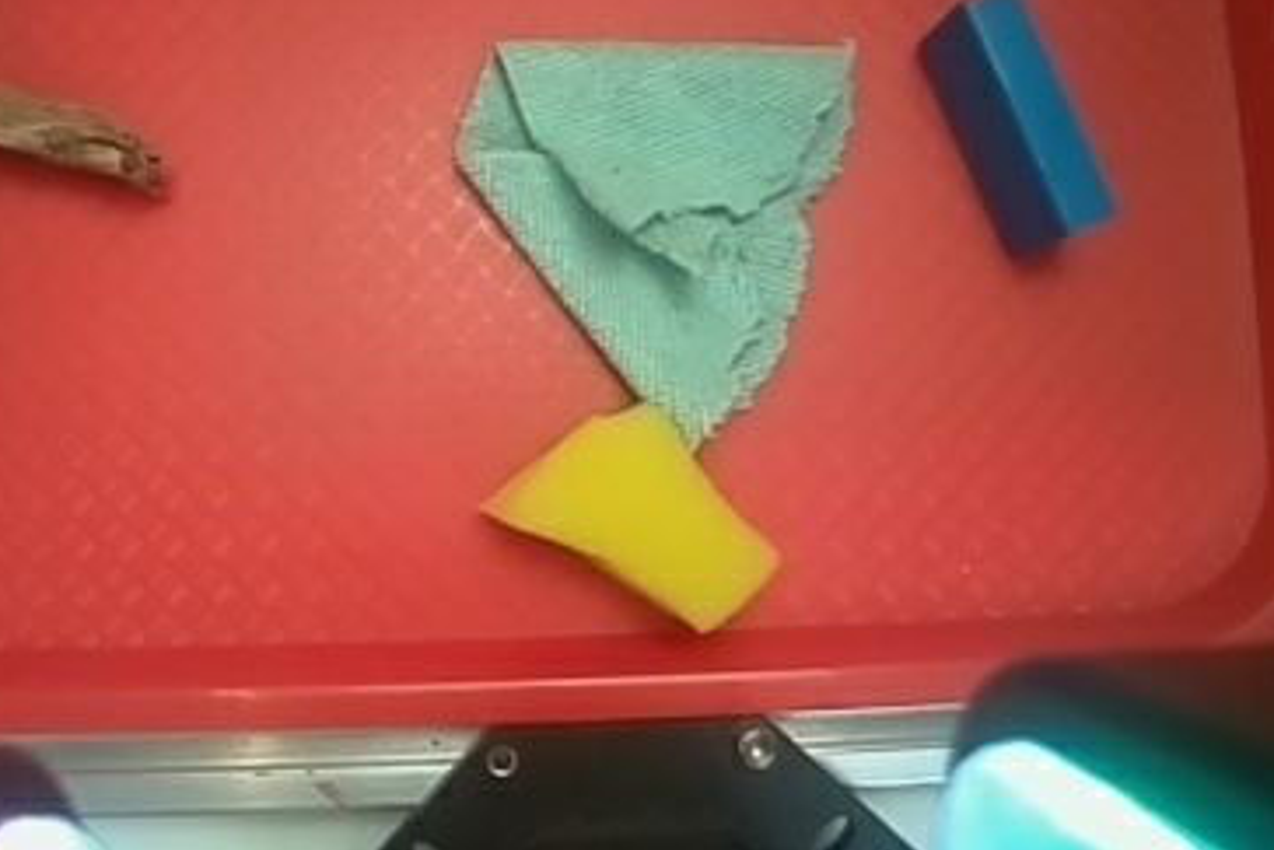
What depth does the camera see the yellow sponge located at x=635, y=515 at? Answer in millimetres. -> 260 millimetres
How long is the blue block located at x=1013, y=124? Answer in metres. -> 0.059 metres
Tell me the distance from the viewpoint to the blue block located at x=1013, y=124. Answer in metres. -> 0.266 metres
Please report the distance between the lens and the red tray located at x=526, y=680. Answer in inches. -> 10.7 inches
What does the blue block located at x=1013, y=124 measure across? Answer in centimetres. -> 2.8 centimetres
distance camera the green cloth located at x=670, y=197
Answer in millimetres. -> 275 millimetres
